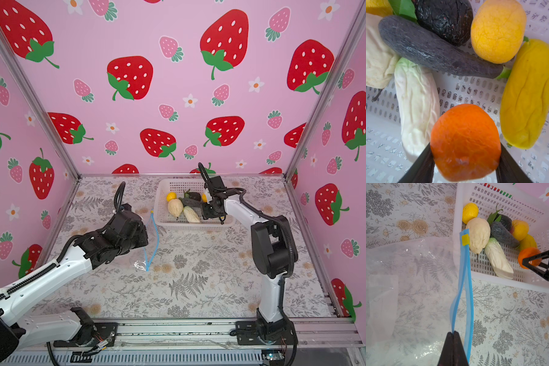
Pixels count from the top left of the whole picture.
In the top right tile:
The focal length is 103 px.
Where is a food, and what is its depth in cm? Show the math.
Location: (498, 31)
Edges: (471, 25), (523, 35)
Apparent size = sqrt((523 - 471)^2 + (35 - 25)^2) = 53 px
Actual size: about 5.3 cm
Distance from the camera = focal length * actual size / apparent size = 103 * 5.3 / 53 = 10.3 cm
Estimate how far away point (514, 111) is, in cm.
10.9
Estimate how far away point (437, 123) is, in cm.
8.2
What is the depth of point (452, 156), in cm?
7.1
